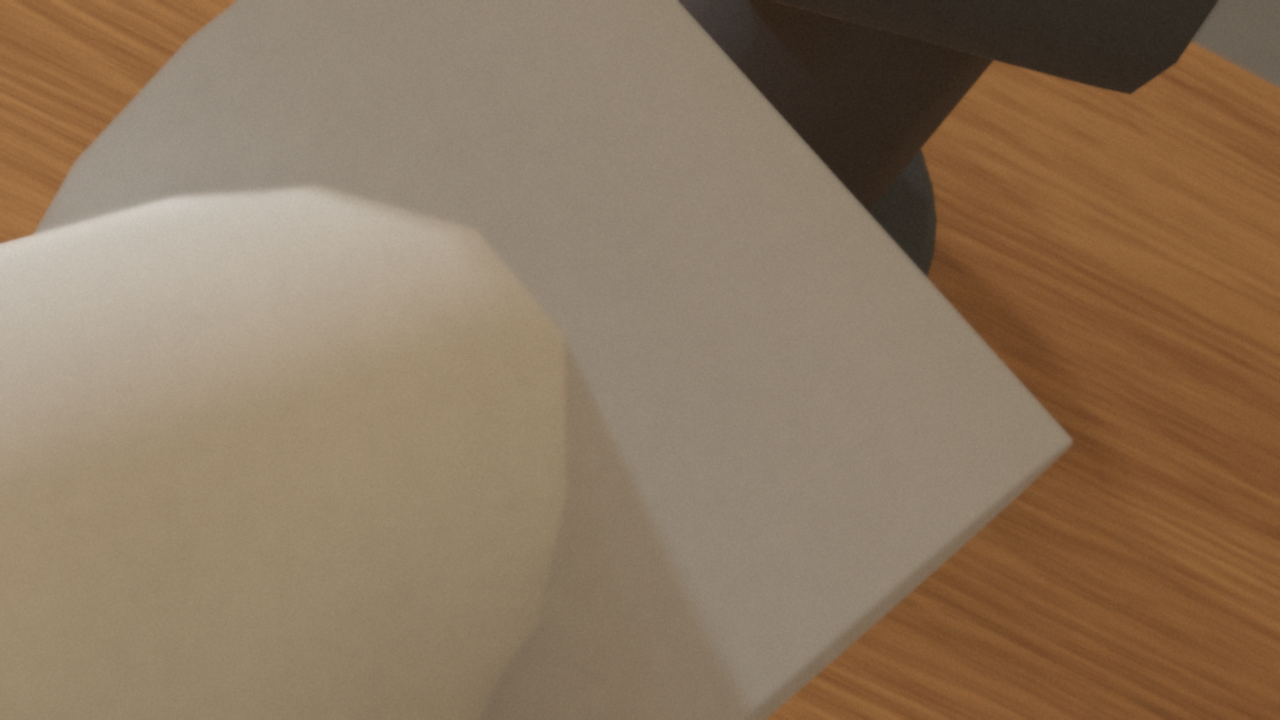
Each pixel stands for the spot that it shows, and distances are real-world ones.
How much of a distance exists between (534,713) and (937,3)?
0.32 meters

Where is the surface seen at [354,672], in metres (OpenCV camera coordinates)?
(-0.020, 0.022, 0.191)

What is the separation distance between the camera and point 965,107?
27.65 inches

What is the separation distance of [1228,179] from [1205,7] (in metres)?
0.22

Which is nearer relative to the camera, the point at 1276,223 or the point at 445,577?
the point at 445,577

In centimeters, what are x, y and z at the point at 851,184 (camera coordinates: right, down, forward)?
(4.5, -3.7, 57.9)

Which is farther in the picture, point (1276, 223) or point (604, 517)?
point (1276, 223)

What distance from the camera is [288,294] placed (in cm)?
19.3

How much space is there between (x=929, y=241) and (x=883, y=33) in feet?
0.35

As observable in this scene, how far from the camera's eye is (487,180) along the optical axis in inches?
8.18

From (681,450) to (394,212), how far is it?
0.03 meters

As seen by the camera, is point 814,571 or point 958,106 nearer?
point 814,571

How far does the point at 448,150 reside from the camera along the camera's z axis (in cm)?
20.8

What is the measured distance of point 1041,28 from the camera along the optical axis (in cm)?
51.2

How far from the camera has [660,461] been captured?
0.668 ft

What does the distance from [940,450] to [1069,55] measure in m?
0.33

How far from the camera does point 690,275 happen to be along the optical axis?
208mm

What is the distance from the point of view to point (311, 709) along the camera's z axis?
7.41 inches

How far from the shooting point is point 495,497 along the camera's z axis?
0.650 ft

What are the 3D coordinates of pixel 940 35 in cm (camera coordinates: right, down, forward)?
(5.7, -6.1, 52.0)

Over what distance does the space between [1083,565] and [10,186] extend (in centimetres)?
26.1
